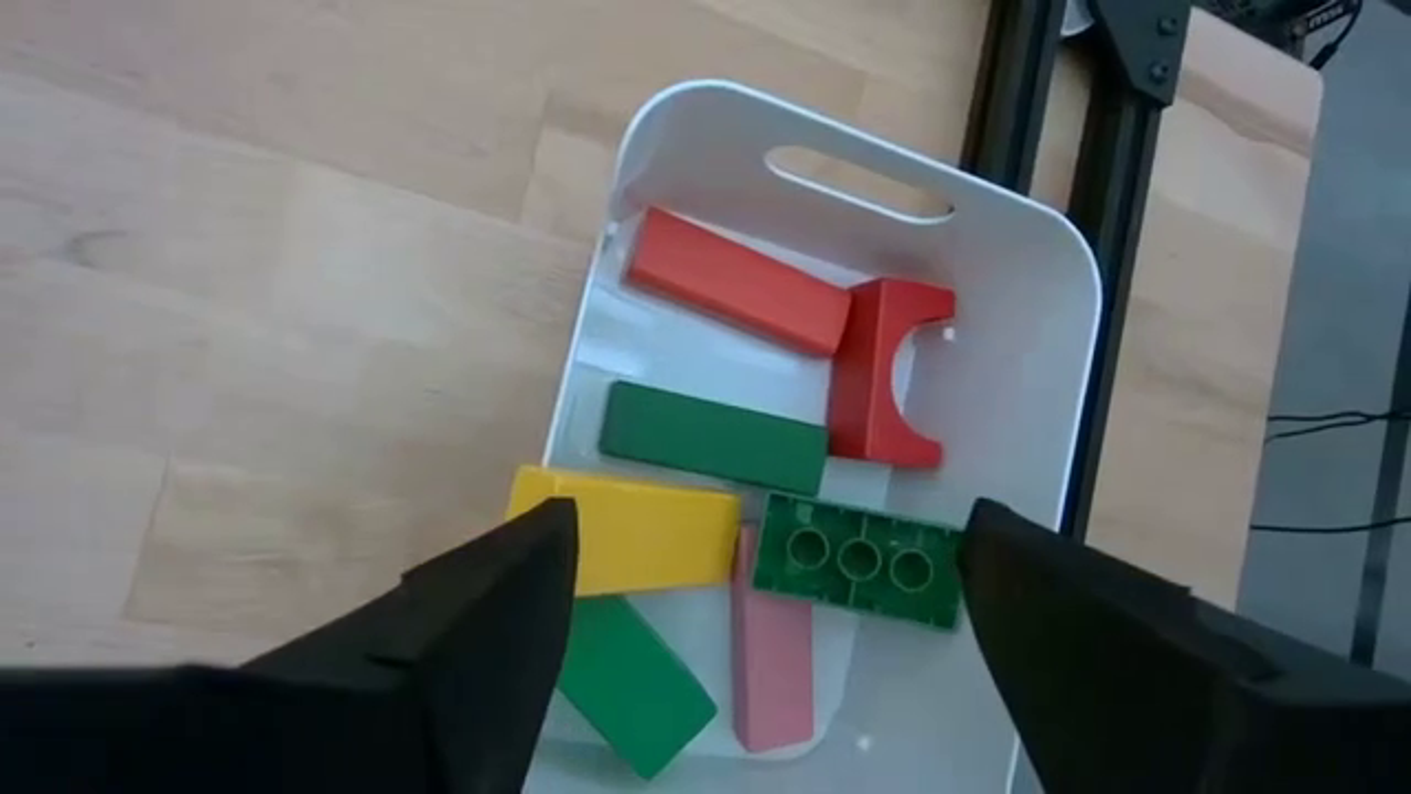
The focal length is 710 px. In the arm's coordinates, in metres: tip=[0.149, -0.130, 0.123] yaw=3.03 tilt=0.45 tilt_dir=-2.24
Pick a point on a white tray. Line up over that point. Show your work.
White tray: at (1061, 245)
Going straight down, the gripper lands at: (647, 464)
Error right in the image ≈ 0.108 m
Error up in the image ≈ 0.064 m
Image right, in the arm's axes = (cos(yaw), sin(yaw)) = (cos(3.03), sin(3.03)) = (-0.994, 0.111)
Image up, in the arm's axes = (-sin(yaw), cos(yaw)) = (-0.111, -0.994)
Move = error right · image right + error up · image up = 0.108 · (-0.994, 0.111) + 0.064 · (-0.111, -0.994) = (-0.114, -0.052) m
Goal = tip + move = (0.149, -0.130) + (-0.114, -0.052) = (0.035, -0.182) m
Length of the move = √((-0.114)² + (-0.052)²) = 0.125 m
Lined up already (within 0.02 m)? 0.125 ≥ 0.02, so no
